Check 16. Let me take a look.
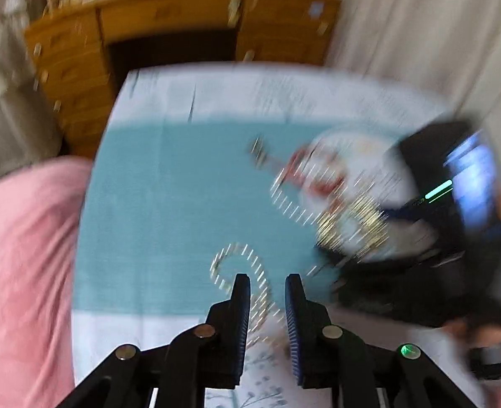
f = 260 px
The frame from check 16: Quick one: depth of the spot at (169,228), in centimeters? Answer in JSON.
{"result_cm": 22.9}
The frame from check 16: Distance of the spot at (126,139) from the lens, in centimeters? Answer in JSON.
{"result_cm": 28.3}
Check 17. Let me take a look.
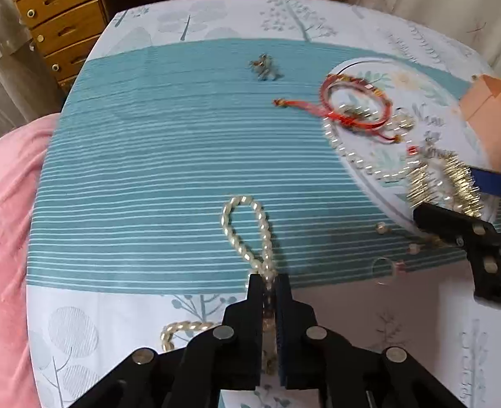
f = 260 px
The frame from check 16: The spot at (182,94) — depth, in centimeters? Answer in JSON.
{"result_cm": 33.4}
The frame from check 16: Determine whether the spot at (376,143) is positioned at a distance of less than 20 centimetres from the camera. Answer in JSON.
{"result": false}
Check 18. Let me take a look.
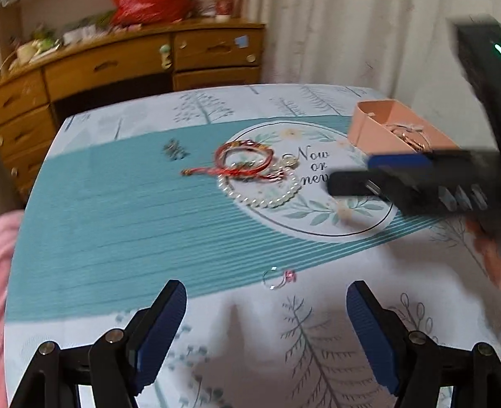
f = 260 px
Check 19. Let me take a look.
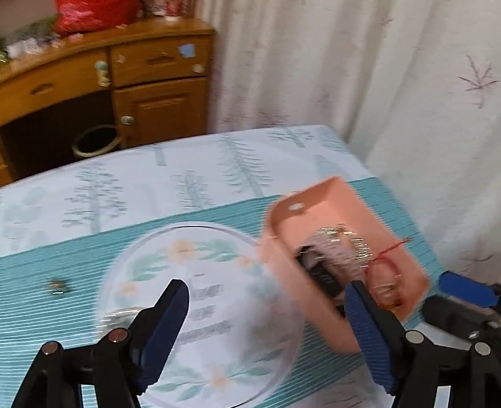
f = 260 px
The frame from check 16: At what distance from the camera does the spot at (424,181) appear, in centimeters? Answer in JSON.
{"result_cm": 10.0}
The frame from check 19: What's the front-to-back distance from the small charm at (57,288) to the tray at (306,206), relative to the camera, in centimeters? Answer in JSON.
{"result_cm": 11.1}
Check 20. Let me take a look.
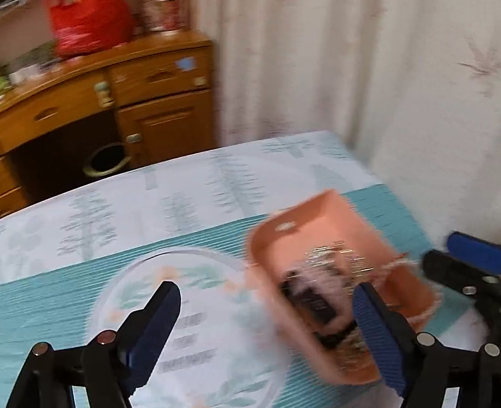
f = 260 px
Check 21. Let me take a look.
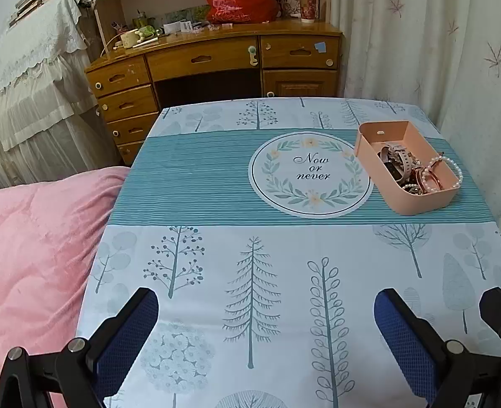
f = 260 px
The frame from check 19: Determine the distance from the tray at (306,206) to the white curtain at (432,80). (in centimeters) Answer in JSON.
{"result_cm": 24.7}
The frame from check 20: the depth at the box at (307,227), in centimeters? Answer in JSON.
{"result_cm": 30.1}
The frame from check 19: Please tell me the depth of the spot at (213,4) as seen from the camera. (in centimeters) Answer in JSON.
{"result_cm": 69.5}
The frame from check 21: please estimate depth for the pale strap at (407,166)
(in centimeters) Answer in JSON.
{"result_cm": 33.3}
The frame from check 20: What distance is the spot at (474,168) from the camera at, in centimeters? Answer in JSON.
{"result_cm": 21.1}
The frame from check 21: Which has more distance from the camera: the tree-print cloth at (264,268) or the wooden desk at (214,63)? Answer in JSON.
{"result": "wooden desk"}
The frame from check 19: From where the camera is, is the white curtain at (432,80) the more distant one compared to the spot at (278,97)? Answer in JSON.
{"result": false}
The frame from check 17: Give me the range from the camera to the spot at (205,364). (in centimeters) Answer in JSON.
{"result_cm": 6.1}
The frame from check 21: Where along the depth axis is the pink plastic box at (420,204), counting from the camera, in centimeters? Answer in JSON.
{"result_cm": 30.8}
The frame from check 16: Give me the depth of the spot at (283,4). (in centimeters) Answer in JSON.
{"result_cm": 67.8}
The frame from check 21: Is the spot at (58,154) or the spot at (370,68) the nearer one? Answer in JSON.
{"result": "spot at (370,68)"}
